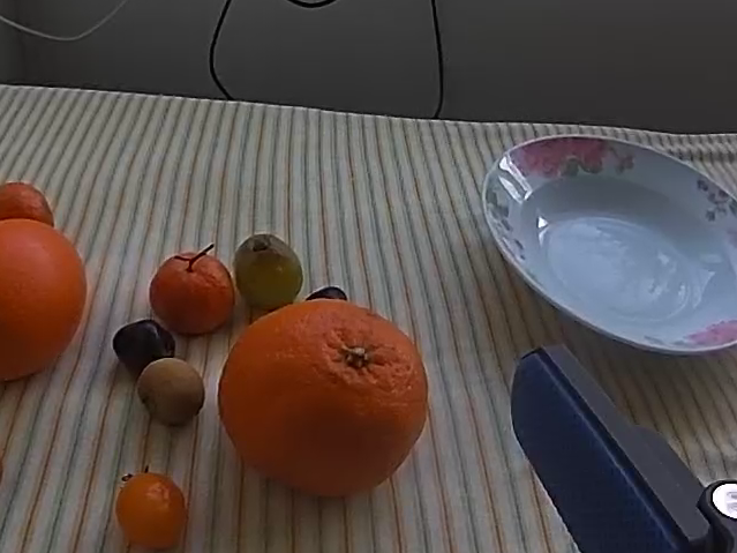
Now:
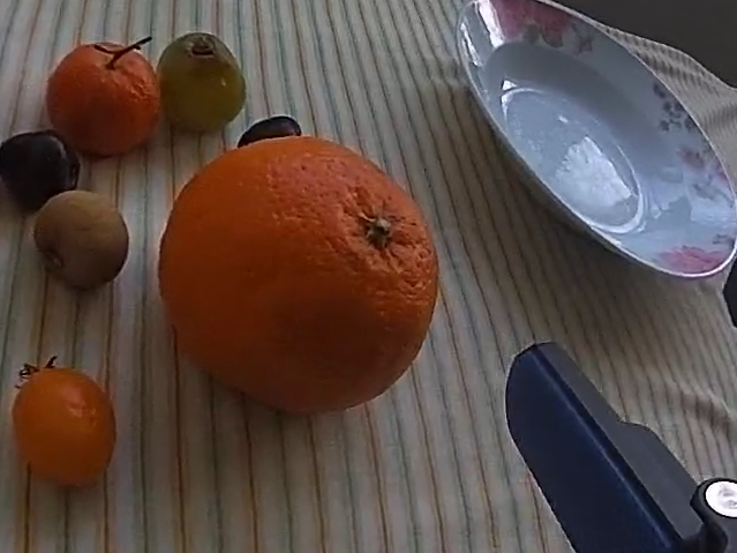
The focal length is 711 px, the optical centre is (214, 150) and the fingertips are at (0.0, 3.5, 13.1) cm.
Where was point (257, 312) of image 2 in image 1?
[271, 422]
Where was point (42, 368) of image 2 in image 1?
[137, 475]
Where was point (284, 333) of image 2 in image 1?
[291, 435]
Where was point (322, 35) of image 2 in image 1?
[379, 214]
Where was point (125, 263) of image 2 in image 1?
[203, 405]
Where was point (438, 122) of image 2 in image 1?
[480, 267]
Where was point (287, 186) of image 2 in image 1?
[287, 333]
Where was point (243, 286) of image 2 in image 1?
[260, 405]
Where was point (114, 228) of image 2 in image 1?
[188, 379]
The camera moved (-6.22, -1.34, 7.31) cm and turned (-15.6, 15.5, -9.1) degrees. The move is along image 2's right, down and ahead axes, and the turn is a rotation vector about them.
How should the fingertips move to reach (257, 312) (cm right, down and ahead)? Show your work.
Match in image 1: (271, 422)
Lens distortion: significant, but it mostly cancels in the depth
Corrected for the turn = (271, 422) rotated by (15.6, -15.5, 9.1) degrees = (52, 210)
Shift in x = 52 - 257 = -205 px
Pixels from centre = 52 - 214 = -162 px
Depth = (focal length * move right - pixels from centre * move ahead) / shift = (711 * (-6.22) - (-162) * 7.31) / (-205) = (-4422.42 - (-1184.22)) / (-205) = -3238.2 / (-205) = 15.8 cm
Right of the camera = (x - centre x) * depth / focal length = (257 - 214) * 15.8 / 711 = 1.0 cm
Down from the camera = (y - centre y) * depth / focal length = (312 - 150) * 15.8 / 711 = 3.6 cm
From the fingertips = (right, down, depth) - fingertips = (1.0, 3.6, 15.8) - (0.0, 3.5, 13.1) = (1.0, 0.1, 2.7) cm
Is that point where the fingertips would close? no
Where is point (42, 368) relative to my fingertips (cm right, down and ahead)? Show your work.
Match in image 1: (137, 475)
Lens distortion: significant, but it mostly cancels in the depth
Corrected for the turn = (137, 475) rotated by (15.6, -15.5, 9.1) degrees = (-91, 246)
Shift in x = -91 - 42 = -133 px
Pixels from centre = -91 - 214 = -305 px
Depth = (focal length * move right - pixels from centre * move ahead) / shift = (711 * (-6.22) - (-305) * 7.31) / (-133) = (-4422.42 - (-2229.55)) / (-133) = -2192.87 / (-133) = 16.5 cm
Right of the camera ≈ -4.2 cm
Down from the camera ≈ 5.4 cm
From the fingertips = (right, down, depth) - fingertips = (-4.2, 5.4, 16.5) - (0.0, 3.5, 13.1) = (-4.2, 1.9, 3.4) cm
Is that point where the fingertips would close? no
